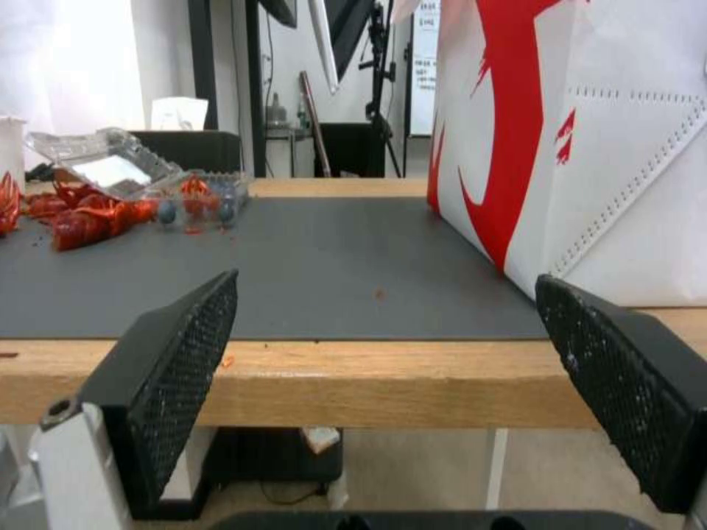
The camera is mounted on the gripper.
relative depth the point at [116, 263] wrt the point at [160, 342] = 222 mm
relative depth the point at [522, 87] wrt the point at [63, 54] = -493 mm
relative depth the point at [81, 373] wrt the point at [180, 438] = 94 mm
